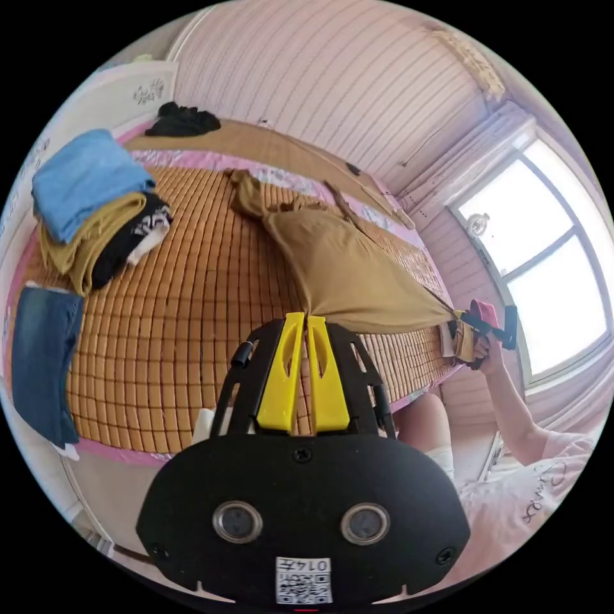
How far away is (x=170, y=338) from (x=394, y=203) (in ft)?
7.25

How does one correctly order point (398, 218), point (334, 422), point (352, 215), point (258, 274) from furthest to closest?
1. point (398, 218)
2. point (352, 215)
3. point (258, 274)
4. point (334, 422)

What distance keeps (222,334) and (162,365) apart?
5.94 inches

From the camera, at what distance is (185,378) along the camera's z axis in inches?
12.03

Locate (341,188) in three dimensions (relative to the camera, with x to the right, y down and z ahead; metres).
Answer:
(0.228, -0.892, 1.104)

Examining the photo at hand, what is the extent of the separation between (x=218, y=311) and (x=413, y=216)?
2.54 m

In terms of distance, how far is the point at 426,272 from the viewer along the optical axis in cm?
119.0

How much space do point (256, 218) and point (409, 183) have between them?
2540 mm

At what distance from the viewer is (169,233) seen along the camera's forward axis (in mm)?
403

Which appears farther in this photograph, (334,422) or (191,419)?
(191,419)

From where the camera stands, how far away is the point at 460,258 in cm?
154.0

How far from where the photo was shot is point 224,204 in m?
0.54

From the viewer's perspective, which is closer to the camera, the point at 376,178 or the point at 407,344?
the point at 407,344

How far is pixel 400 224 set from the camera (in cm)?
137.6

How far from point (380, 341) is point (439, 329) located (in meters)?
0.56

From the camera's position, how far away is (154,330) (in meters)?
0.30

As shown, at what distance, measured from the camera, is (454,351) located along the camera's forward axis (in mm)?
778

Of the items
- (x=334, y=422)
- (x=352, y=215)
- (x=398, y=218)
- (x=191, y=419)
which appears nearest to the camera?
(x=334, y=422)

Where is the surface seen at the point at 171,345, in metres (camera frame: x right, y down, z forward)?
(-0.297, 0.068, 0.315)

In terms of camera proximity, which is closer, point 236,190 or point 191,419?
point 191,419

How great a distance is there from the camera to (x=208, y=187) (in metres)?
0.55

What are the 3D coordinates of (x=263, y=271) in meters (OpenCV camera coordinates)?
(-0.135, -0.121, 0.502)

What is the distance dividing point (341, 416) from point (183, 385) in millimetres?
374
